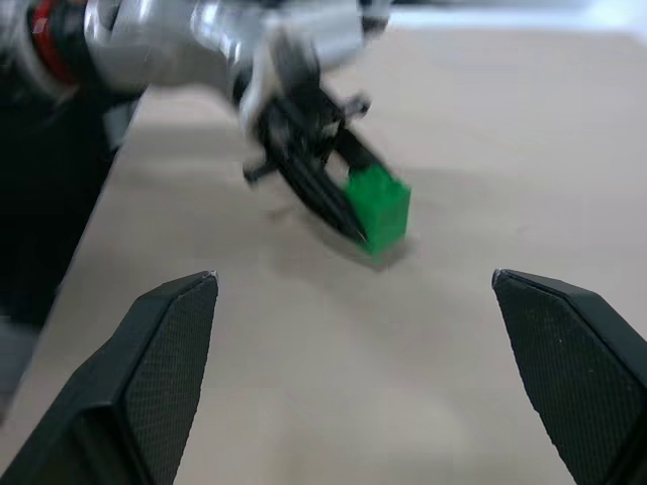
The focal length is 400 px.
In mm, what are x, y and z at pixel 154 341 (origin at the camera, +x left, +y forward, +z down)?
(28, 67, 17)

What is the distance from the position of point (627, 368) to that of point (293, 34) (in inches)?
8.70

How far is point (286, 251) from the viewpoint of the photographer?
0.268 meters

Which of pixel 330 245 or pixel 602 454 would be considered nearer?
pixel 602 454

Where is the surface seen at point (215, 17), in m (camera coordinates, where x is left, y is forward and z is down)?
(0.066, 0.254, -0.144)

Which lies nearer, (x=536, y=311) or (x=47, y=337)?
(x=536, y=311)

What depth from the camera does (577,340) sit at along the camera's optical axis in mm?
71

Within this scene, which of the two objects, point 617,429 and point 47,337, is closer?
point 617,429

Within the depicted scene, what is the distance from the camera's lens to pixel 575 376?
0.072m

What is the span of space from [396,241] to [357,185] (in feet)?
0.179

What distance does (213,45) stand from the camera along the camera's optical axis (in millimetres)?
257

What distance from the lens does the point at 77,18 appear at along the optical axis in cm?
26.4

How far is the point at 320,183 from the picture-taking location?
23.9 centimetres

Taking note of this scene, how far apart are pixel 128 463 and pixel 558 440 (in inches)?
3.04

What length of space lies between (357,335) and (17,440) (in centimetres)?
17.2

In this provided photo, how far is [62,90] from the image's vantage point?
30.3cm

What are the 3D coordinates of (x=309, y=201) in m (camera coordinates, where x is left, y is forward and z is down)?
(0.006, 0.247, -0.025)

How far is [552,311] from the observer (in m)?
0.079

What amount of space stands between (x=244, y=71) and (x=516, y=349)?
0.227m

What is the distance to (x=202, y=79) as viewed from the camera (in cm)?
27.7

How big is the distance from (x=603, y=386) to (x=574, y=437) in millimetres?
13
